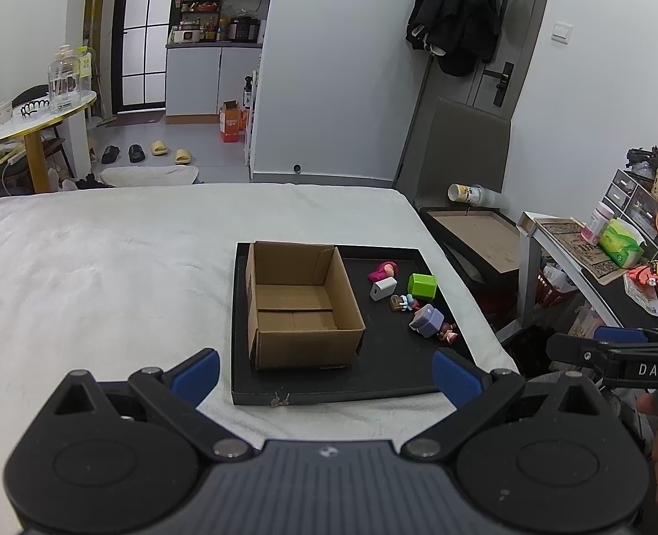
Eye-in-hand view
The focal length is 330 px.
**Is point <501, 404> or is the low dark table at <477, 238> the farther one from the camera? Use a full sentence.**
When point <501, 404> and the low dark table at <477, 238> are compared by camera distance, the farther is the low dark table at <477, 238>.

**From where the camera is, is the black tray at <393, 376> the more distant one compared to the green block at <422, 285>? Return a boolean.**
False

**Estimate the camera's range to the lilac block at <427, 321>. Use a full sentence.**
The lilac block at <427, 321> is at a depth of 52.2 cm.

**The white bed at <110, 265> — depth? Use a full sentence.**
Measured from the camera, the white bed at <110, 265> is 53.6 cm away.

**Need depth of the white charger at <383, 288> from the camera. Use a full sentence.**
The range from the camera to the white charger at <383, 288> is 57.2 cm.

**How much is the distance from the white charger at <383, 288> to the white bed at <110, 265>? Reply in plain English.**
Straight-line distance, the white charger at <383, 288> to the white bed at <110, 265>: 51.7 cm.

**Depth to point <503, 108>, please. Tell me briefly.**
The camera sees point <503, 108> at a depth of 102.1 cm.

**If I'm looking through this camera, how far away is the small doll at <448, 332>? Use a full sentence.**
The small doll at <448, 332> has a depth from the camera of 53.1 cm.

